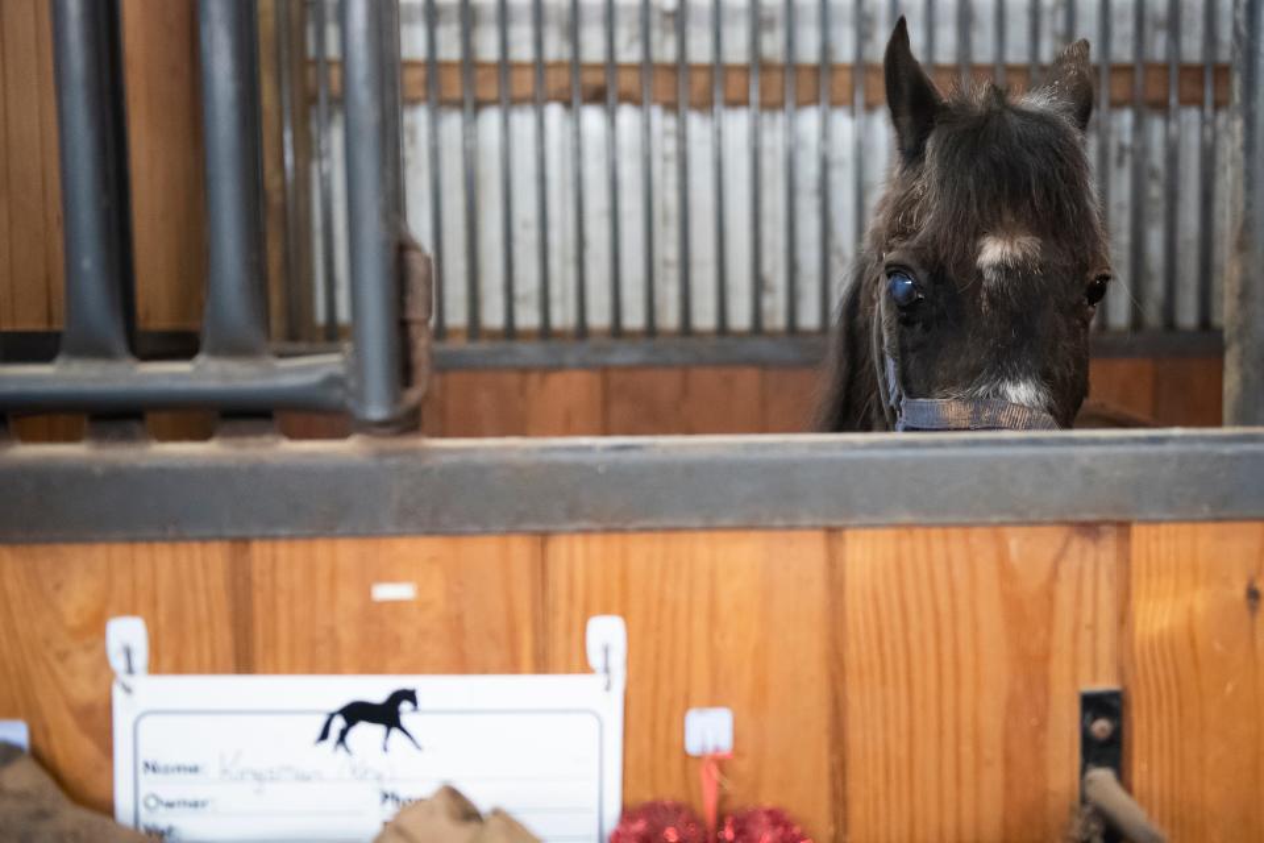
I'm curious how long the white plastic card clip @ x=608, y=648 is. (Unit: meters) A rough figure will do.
0.05 m end to end.
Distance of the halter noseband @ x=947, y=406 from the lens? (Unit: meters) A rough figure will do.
The depth is 1.56 m.
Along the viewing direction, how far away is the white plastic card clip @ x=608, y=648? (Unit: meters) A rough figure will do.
1.07 m or so.
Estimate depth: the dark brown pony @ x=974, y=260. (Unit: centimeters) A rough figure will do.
Close to 160 cm.
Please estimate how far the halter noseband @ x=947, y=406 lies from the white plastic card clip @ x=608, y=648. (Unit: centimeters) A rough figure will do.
That's roughly 62 cm.
